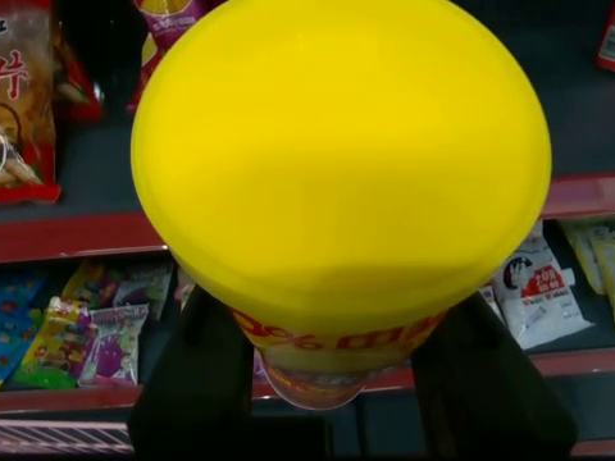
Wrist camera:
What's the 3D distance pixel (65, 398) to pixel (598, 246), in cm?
Around 99.3 centimeters.
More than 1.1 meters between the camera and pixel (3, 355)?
No
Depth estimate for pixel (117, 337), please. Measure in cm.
Approximately 71.3 centimeters.
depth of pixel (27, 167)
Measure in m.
Depth: 0.390 meters.
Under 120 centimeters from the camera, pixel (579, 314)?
Yes
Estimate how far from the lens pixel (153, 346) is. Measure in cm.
Roughly 72.8 centimeters.
